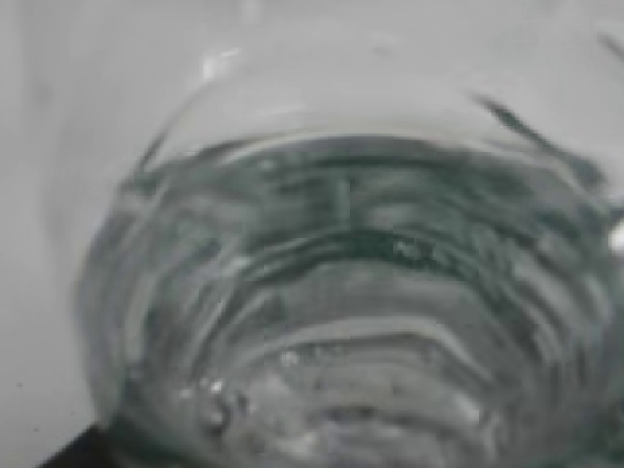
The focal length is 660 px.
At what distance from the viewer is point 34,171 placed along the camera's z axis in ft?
0.90

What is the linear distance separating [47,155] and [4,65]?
0.12 meters

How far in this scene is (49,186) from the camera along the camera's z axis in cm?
26.9

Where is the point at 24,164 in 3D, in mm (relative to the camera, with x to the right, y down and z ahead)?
(-117, -29, 279)

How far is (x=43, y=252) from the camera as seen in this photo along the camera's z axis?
23.0 centimetres

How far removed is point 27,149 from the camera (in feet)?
0.95

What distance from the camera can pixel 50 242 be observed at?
0.773 ft

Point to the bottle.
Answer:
[377,324]

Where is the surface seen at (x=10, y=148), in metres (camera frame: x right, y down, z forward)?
(-0.128, -0.037, 0.291)

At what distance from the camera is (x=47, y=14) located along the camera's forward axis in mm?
458

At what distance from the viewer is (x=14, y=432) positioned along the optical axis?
0.17 metres

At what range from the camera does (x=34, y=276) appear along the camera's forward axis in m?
0.22
